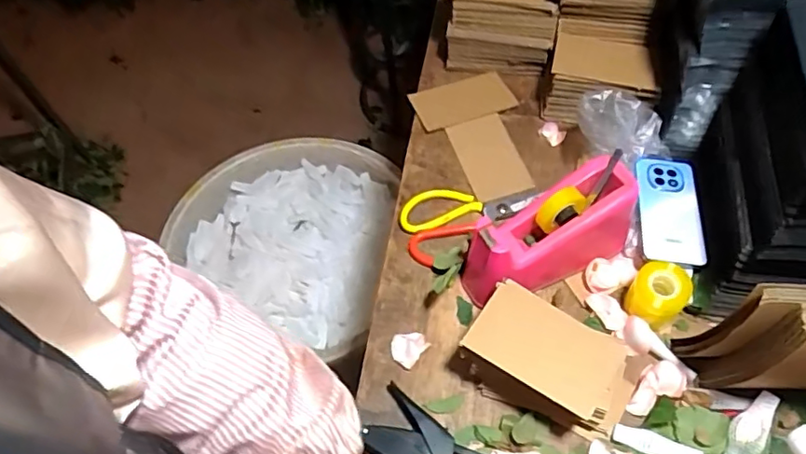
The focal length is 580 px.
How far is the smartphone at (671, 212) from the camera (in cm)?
69.9
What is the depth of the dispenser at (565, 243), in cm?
64.9
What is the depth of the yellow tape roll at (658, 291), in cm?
63.9
